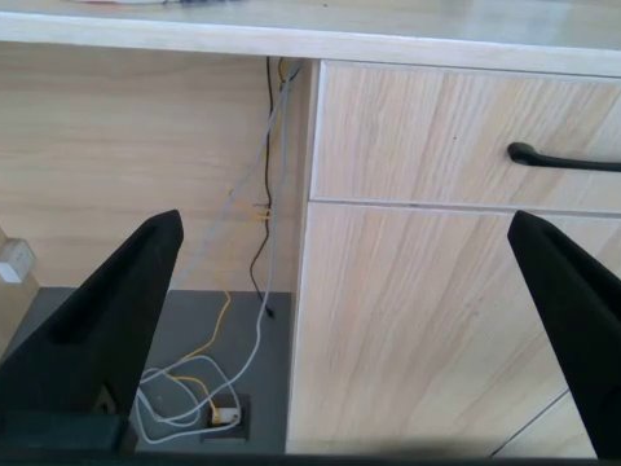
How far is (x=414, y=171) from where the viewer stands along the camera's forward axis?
36.1cm

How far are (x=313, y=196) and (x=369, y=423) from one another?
1.825 feet

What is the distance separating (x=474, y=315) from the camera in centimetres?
54.7

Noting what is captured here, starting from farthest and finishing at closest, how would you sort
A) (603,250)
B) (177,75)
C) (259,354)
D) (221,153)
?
(259,354) > (221,153) > (177,75) > (603,250)

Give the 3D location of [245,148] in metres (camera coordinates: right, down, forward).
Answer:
(-0.132, -0.172, 0.882)

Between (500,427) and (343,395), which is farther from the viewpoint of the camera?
(500,427)

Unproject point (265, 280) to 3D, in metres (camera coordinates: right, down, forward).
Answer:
(-0.121, 0.136, 1.192)

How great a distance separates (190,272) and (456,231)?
0.896 m

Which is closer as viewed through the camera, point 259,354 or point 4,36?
point 4,36

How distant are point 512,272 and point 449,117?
243 mm

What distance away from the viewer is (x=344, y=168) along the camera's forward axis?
0.357 m

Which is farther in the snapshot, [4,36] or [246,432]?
[246,432]

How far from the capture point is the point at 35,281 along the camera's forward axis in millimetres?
1175

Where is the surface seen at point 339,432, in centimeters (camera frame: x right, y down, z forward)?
(5.8, 38.4, 80.1)

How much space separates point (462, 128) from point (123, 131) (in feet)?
2.413

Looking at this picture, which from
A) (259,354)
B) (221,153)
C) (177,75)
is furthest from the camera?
(259,354)

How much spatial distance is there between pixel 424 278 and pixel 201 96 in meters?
0.556

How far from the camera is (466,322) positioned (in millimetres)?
559

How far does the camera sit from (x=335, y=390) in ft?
2.139

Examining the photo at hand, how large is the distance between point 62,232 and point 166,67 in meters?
0.555

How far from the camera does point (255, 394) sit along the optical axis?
3.428 ft

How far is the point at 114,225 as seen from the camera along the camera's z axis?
1054 mm

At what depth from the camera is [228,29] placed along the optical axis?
0.880ft
